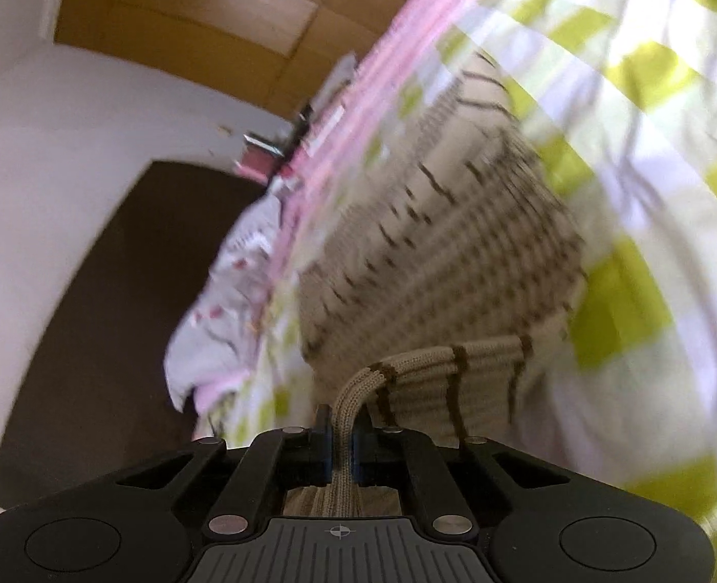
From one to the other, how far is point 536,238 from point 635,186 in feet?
0.235

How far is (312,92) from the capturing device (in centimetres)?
226.8

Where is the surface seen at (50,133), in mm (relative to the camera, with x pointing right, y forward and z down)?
(-1544, 1353, -852)

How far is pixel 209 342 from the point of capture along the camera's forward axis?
0.796 metres

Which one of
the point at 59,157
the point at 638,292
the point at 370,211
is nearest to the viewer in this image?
the point at 638,292

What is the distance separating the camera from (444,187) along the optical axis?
12.12 inches

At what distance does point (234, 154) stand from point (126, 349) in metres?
1.311

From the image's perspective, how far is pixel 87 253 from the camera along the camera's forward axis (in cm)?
115.7

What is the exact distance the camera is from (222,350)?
0.776m

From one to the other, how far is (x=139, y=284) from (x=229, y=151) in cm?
107.7

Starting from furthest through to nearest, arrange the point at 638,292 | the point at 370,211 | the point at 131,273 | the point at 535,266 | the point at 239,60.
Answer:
1. the point at 239,60
2. the point at 131,273
3. the point at 370,211
4. the point at 535,266
5. the point at 638,292

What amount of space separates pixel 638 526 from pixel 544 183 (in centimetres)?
21.2

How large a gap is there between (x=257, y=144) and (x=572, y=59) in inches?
65.89

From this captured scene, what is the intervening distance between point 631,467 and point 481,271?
0.162m

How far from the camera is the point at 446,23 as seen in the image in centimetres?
55.7

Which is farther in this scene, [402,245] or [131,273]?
[131,273]

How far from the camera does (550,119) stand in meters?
0.240

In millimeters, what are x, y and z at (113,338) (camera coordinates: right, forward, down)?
(-792, 1050, 138)

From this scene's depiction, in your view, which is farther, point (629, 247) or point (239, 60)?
point (239, 60)

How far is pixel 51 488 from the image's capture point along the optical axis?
2.338ft

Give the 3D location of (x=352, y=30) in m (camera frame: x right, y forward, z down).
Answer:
(-0.018, 1.911, -1.576)

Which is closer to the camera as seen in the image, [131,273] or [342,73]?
[131,273]

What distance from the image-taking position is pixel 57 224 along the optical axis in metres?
1.179
